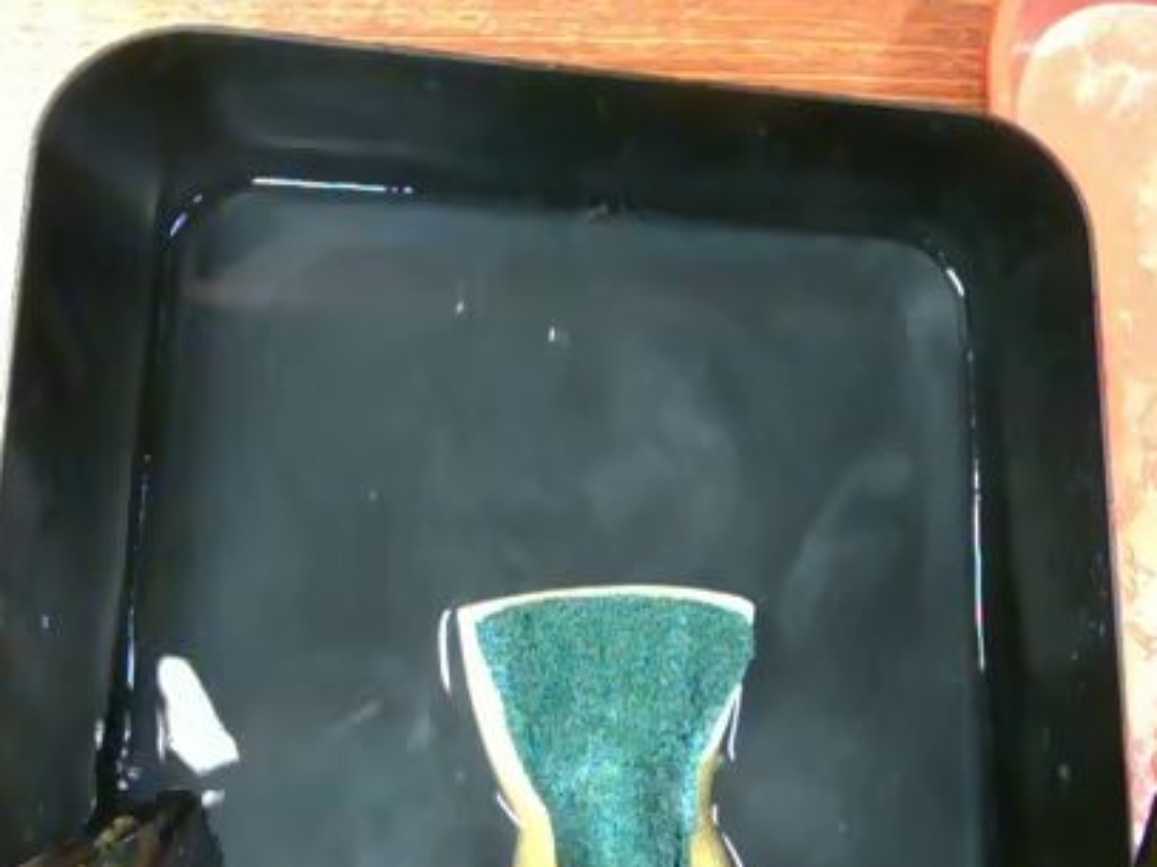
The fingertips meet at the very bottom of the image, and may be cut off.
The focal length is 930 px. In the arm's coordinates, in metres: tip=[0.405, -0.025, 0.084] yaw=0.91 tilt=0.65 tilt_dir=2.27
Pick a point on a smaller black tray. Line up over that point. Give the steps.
Smaller black tray: at (567, 368)
Where the gripper would land: (616, 774)
Gap right in the image ≈ -0.009 m
Gap up in the image ≈ 0.080 m
Image right, in the arm's axes = (cos(yaw), sin(yaw)) = (cos(0.91), sin(0.91)) = (0.614, 0.790)
Image up, in the arm's axes = (-sin(yaw), cos(yaw)) = (-0.790, 0.614)
Move = gap right × image right + gap up × image up = -0.009 × (0.614, 0.790) + 0.080 × (-0.790, 0.614) = (-0.069, 0.042) m
Target = tip + move = (0.405, -0.025) + (-0.069, 0.042) = (0.336, 0.017) m
Length of the move = √((-0.069)² + 0.042²) = 0.081 m
Lined up to begin with (within 0.02 m)? 0.081 ≥ 0.02, so no
